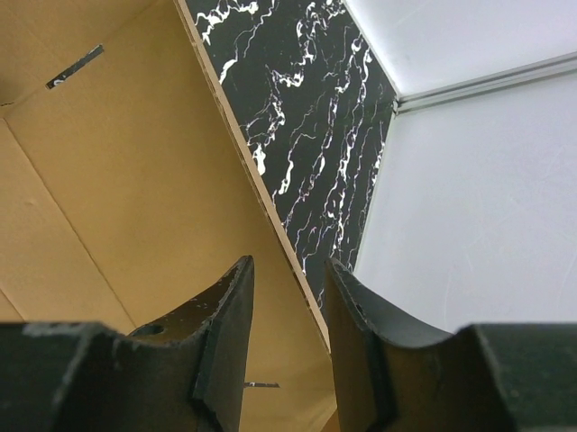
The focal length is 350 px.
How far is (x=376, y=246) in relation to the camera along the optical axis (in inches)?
25.15

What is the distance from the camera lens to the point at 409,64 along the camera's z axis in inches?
27.74

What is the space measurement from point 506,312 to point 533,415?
0.551 metres

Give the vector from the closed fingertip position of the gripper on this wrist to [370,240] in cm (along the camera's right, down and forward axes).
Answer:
(14.3, 1.8, 48.3)

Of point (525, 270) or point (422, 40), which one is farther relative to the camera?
point (422, 40)

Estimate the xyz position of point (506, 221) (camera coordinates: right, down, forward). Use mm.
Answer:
(335, 3, 548)

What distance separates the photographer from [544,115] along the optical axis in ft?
1.927

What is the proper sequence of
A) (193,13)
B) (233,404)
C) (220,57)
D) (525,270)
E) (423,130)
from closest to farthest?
(233,404), (193,13), (220,57), (525,270), (423,130)

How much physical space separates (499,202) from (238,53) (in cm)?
46.0

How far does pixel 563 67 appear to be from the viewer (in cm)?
59.2

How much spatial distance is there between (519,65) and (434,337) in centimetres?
75.2

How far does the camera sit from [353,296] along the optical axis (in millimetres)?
98

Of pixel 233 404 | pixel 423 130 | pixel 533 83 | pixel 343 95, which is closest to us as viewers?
pixel 233 404

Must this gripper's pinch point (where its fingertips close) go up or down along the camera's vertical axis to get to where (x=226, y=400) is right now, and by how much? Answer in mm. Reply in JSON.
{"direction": "down", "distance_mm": 24}

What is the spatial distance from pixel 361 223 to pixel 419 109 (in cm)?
32.7

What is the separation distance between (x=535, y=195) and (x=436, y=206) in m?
0.149

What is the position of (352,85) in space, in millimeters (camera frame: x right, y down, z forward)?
(104, -231, 602)

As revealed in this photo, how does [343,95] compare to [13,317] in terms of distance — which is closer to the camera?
[13,317]

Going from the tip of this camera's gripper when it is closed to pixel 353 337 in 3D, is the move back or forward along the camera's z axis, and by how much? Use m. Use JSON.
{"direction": "back", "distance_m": 0.070}

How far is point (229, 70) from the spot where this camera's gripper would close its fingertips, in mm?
328

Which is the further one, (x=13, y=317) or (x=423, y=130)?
(x=423, y=130)

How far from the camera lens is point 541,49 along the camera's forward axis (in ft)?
1.960

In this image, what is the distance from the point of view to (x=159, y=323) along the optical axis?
0.081 m

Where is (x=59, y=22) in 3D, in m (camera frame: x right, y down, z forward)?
(-0.128, -0.109, 0.191)

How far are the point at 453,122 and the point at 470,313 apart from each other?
37.9 cm

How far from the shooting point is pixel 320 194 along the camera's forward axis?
1.728ft

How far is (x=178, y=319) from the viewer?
82mm
